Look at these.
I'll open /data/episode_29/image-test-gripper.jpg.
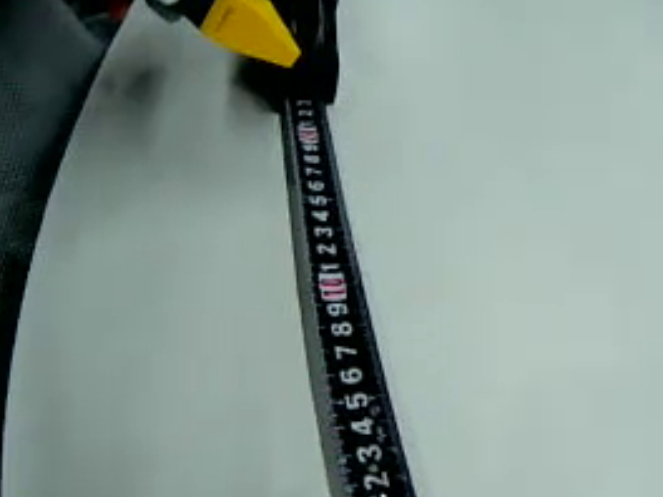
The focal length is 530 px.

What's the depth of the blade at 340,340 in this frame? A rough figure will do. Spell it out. one hundred ninety-three millimetres
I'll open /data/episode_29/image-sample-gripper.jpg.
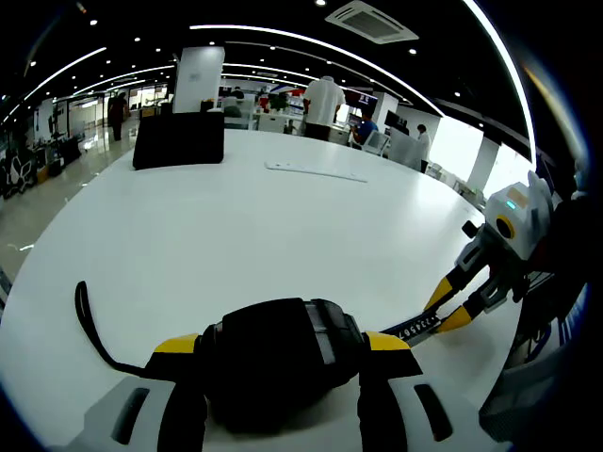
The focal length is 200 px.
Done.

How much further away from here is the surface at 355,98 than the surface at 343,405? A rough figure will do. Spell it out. three thousand two hundred twenty-three millimetres
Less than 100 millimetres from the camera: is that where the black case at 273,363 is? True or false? true
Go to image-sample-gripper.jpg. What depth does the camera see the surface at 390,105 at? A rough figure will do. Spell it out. four thousand eight hundred ninety-nine millimetres
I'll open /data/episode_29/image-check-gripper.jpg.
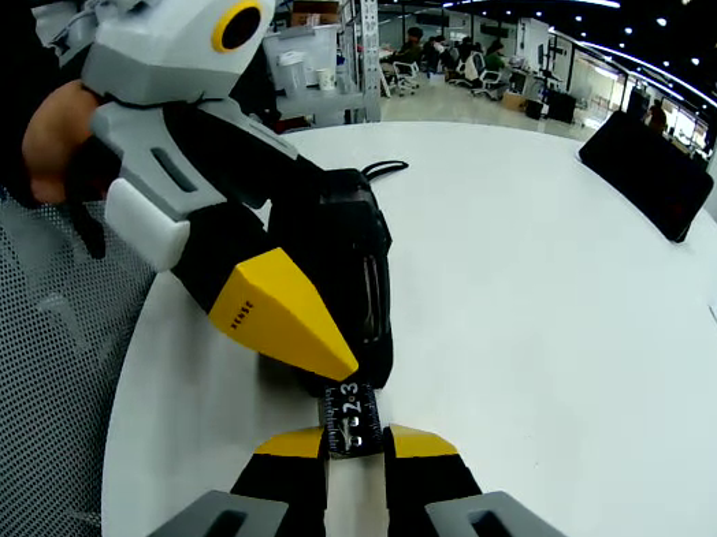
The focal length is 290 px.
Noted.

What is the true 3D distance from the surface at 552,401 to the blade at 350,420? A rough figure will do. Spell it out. one hundred ten millimetres
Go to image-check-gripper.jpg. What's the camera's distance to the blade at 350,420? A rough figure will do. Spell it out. one hundred eight millimetres
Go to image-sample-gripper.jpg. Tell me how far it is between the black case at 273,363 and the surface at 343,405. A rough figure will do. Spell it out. one hundred two millimetres
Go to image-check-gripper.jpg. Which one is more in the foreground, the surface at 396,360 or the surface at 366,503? the surface at 366,503
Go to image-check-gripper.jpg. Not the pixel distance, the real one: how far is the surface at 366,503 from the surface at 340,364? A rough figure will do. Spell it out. seventy millimetres
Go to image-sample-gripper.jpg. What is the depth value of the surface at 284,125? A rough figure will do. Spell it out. three thousand seventy-two millimetres
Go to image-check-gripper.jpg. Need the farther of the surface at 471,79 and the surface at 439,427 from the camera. the surface at 471,79
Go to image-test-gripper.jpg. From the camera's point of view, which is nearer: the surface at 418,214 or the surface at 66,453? the surface at 66,453
